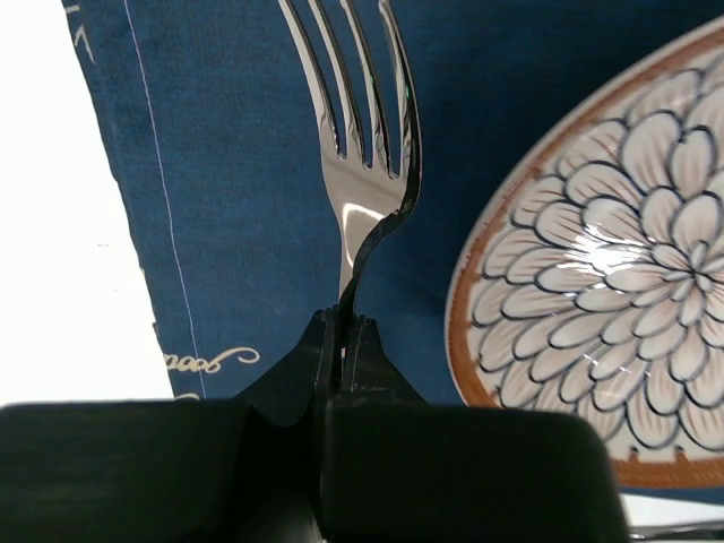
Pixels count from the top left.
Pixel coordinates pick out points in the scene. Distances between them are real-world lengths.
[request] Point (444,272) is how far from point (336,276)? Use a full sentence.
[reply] A string stretched from point (336,276) to point (444,272) would measure 0.047 m.
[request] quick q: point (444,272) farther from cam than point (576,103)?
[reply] yep
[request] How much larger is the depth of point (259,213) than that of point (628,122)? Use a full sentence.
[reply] Along the optical axis, point (259,213) lies beyond point (628,122) by 0.045 m.
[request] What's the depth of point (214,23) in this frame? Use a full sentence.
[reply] The distance between the lens and point (214,23) is 0.144 m.
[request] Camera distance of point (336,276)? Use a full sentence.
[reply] Seen from the camera, point (336,276) lies at a depth of 0.199 m.
